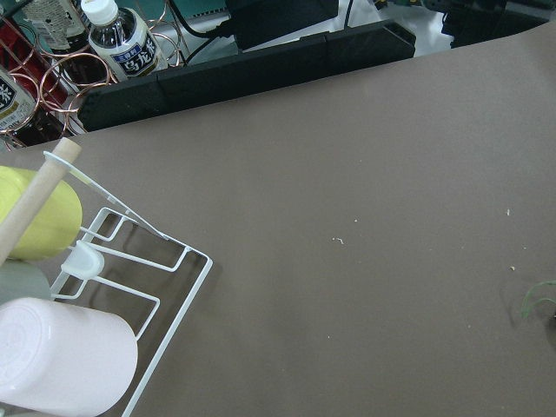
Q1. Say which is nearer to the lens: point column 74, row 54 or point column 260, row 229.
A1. point column 260, row 229

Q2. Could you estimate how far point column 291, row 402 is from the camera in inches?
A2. around 13.7 inches

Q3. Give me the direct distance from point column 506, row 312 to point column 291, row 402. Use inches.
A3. around 8.1 inches

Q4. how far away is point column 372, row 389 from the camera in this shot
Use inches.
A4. around 13.6 inches

